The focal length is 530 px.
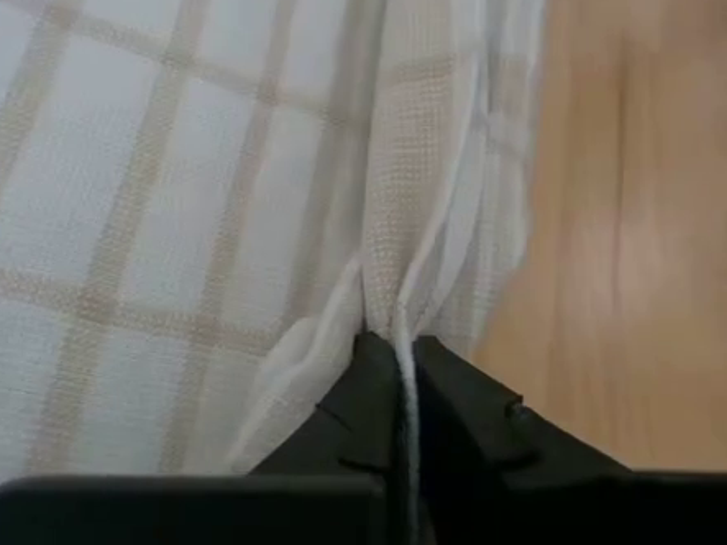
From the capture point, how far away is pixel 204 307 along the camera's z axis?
111 millimetres

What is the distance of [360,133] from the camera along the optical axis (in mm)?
139

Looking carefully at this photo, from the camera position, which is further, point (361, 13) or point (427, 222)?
point (361, 13)

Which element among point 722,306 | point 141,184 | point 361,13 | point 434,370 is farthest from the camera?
point 722,306

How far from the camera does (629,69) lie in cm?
19.9

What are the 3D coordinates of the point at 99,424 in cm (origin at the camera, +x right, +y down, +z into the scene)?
(-5.0, 2.9, 9.8)

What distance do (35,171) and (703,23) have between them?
261mm

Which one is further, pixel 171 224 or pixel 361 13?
pixel 361 13

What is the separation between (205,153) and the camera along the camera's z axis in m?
0.12

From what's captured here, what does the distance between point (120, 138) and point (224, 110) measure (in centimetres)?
2.4

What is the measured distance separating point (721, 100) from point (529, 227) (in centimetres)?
13.2

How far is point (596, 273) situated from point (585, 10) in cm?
10.1

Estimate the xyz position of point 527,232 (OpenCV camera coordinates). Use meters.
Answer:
(0.047, -0.012, 0.155)

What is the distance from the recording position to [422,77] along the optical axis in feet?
0.43

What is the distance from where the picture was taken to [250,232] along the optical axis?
119 millimetres

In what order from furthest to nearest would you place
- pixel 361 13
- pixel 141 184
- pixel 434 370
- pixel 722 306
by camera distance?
1. pixel 722 306
2. pixel 361 13
3. pixel 141 184
4. pixel 434 370

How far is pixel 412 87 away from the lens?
0.13 metres

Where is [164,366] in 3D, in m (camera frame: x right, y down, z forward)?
(-0.040, 0.019, 0.105)

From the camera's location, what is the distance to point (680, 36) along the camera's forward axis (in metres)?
0.22

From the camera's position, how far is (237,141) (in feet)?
0.40

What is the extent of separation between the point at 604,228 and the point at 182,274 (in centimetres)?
13.1

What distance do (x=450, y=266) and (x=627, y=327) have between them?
77mm

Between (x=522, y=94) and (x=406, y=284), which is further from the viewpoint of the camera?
(x=522, y=94)
